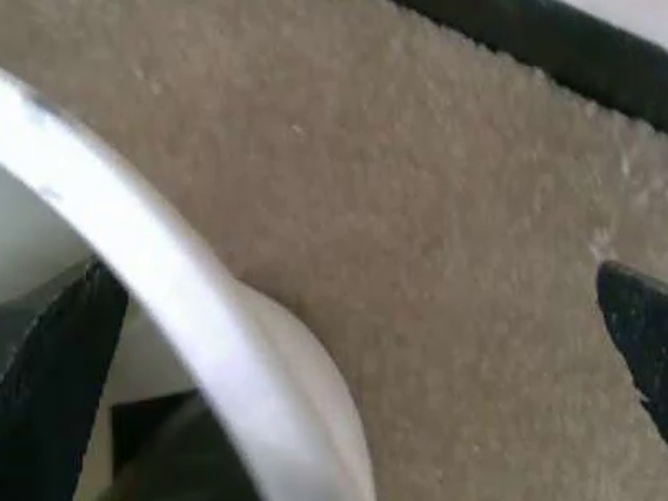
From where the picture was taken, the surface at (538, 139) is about 0.33 metres away.
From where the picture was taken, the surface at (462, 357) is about 0.33 metres away.
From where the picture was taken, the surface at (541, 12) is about 0.29 metres away.
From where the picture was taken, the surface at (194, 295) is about 0.08 metres away.
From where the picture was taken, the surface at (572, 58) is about 0.31 metres away.
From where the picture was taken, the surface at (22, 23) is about 0.37 metres away.
